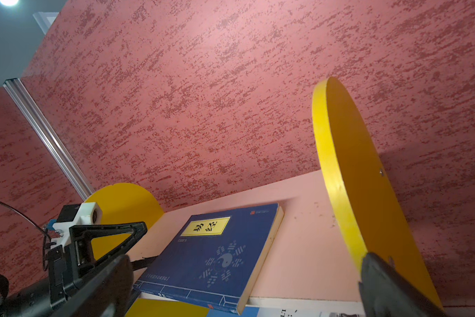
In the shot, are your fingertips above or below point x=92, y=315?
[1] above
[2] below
1
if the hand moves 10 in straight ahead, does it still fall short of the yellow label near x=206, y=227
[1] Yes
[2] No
2
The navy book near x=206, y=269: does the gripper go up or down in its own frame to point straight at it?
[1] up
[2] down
2
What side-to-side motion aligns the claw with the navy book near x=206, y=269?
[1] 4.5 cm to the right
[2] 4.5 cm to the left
2
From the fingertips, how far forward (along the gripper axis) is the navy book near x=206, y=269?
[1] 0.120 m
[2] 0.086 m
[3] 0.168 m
1
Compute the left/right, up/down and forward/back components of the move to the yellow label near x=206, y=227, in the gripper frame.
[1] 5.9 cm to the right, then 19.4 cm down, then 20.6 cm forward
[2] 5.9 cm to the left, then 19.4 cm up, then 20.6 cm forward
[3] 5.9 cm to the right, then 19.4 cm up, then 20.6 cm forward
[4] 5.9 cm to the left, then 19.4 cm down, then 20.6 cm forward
4
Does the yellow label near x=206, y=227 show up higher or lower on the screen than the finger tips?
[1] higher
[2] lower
1
